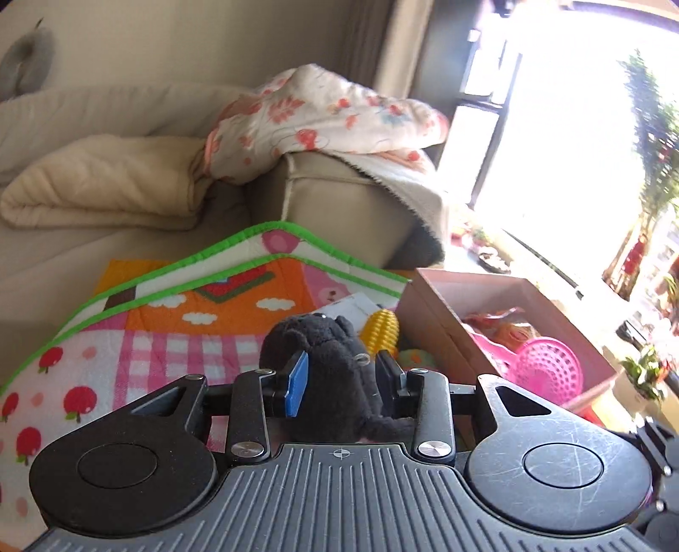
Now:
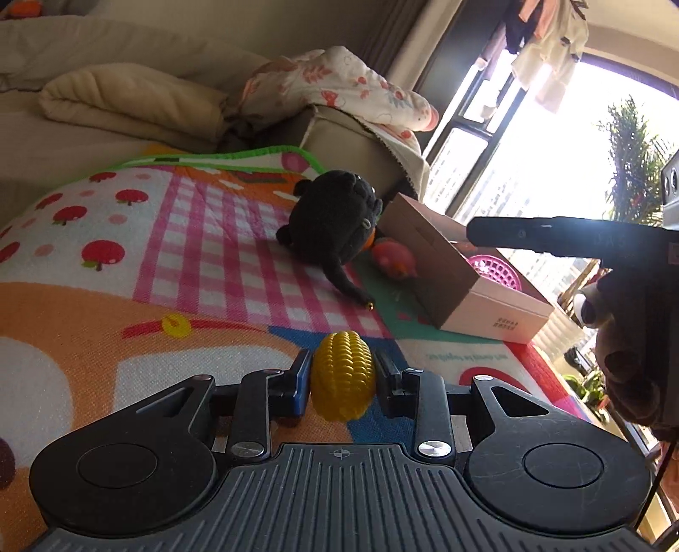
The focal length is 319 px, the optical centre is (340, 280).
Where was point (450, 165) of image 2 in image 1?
[463, 145]
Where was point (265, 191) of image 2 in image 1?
[245, 309]
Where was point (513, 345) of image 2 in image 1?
hidden
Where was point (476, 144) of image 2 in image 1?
[486, 118]
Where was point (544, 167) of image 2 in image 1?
[560, 130]
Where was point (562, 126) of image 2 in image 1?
[569, 83]
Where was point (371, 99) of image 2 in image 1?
[361, 125]
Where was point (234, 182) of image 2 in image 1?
[204, 310]
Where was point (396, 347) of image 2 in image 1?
hidden
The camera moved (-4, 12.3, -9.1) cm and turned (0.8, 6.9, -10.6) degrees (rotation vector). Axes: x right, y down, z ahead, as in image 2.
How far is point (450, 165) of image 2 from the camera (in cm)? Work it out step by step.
Same point in image 1: (463, 145)
Lens distortion: too large to triangulate
Estimated depth: about 303.3 cm
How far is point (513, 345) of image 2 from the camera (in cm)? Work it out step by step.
Same point in image 1: hidden, so can't triangulate
Estimated depth: about 36.7 cm
